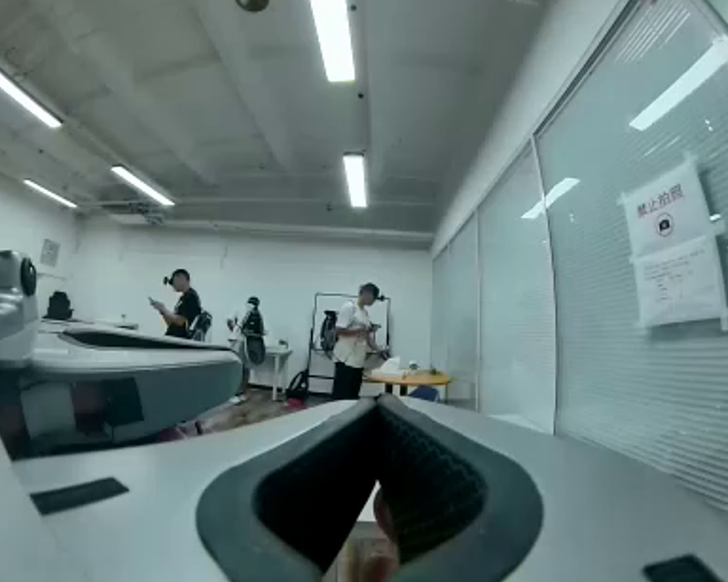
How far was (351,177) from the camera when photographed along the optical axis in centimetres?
300.9

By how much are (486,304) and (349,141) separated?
2874mm

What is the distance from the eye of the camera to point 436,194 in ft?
13.999

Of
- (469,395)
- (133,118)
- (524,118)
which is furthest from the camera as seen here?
(133,118)

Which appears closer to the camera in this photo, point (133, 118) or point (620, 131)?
point (620, 131)

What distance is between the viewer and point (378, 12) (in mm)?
1699

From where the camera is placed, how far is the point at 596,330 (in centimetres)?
97.2

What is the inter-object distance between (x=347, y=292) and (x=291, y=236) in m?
1.511

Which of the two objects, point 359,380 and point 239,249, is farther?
point 239,249

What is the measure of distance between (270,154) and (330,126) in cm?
123.0

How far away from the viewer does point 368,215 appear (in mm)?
4911

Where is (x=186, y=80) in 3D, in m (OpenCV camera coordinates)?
(-2.081, -2.343, 2.475)

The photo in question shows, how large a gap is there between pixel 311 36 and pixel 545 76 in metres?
2.106

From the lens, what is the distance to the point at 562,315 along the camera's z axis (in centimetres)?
121.2

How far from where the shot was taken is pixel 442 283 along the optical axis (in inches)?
151.43

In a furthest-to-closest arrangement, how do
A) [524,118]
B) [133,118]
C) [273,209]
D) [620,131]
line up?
[273,209] > [133,118] > [524,118] > [620,131]

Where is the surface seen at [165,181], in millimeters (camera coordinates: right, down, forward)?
(-3927, -2059, 4753)

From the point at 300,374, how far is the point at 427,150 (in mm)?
3871

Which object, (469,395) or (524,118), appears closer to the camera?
(524,118)

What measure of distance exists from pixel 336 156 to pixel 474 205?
97.15 inches

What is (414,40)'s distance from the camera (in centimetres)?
193.6

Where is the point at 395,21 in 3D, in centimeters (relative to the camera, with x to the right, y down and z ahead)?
(24.1, -222.8, 176.8)

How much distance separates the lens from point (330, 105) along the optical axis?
2971mm
